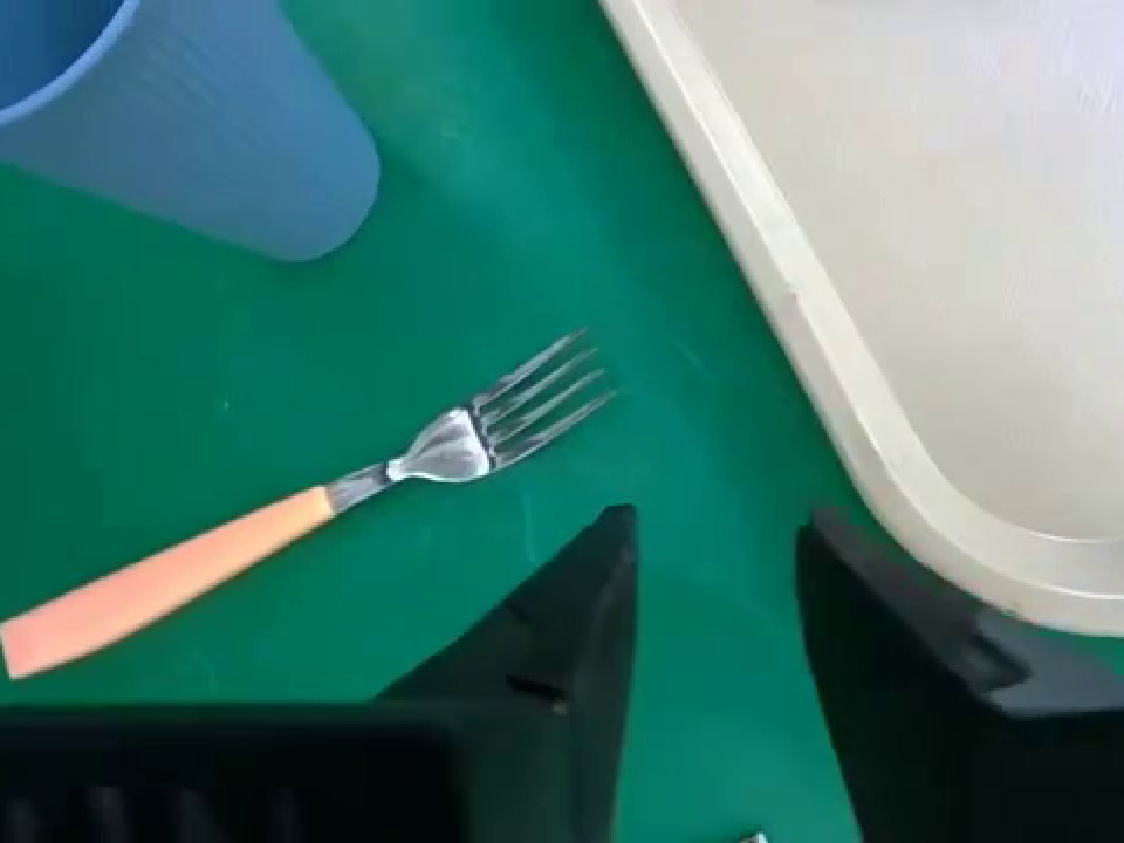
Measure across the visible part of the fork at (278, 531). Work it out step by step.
True size ≈ 21.8 cm
Edges: (7, 669), (600, 369)
Size in the image = √((600 − 7)² + (669 − 369)²) = 665 px
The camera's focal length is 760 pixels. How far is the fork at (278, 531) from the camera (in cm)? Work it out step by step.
Depth = focal length × true size / size in the image = 760 × 21.8 / 665 = 24.9 cm
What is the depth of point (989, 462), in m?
0.200
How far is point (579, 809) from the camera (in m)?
0.066
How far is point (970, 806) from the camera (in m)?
0.058
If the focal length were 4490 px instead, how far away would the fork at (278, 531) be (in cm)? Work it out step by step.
Depth = focal length × true size / size in the image = 4490 × 21.8 / 665 = 147.2 cm
